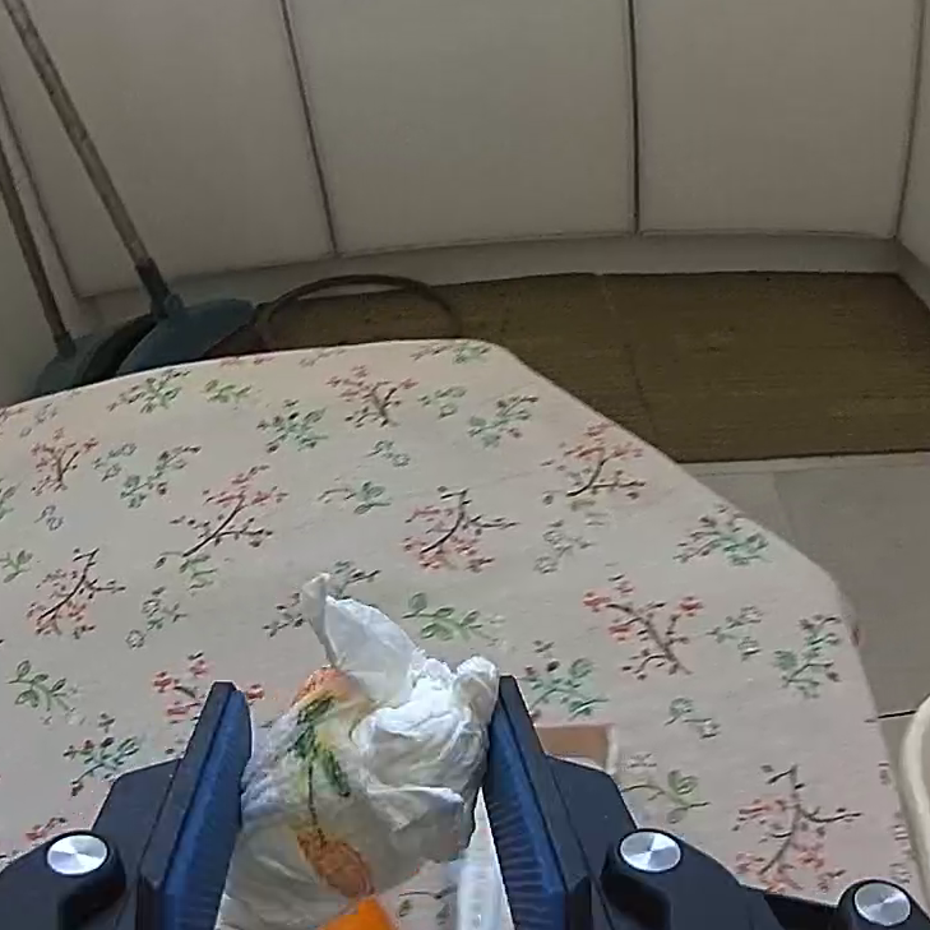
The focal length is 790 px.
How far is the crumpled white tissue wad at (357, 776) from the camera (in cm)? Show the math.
Physical span ≈ 3.3 cm
Edges: (254, 756), (474, 800)
Span in pixels = √((474 - 254)² + (800 - 756)²) = 224 px
Depth = focal length × physical span / span in pixels = 790 × 3.3 / 224 = 11.6 cm
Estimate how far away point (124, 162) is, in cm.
92.7
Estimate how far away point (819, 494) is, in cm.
70.2
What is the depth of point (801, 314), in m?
0.913
